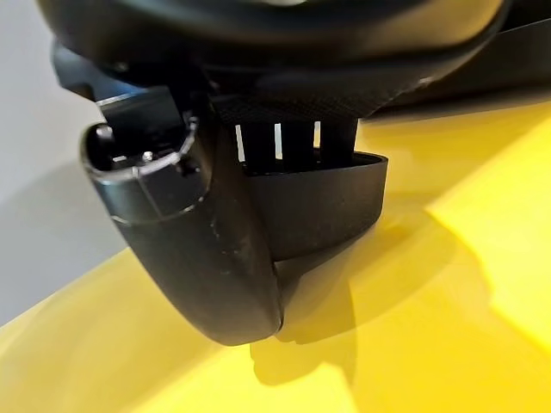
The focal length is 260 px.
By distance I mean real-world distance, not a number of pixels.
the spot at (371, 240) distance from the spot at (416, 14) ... 3.4 inches.
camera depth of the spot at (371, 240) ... 4.6 inches.
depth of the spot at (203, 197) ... 2.0 inches.
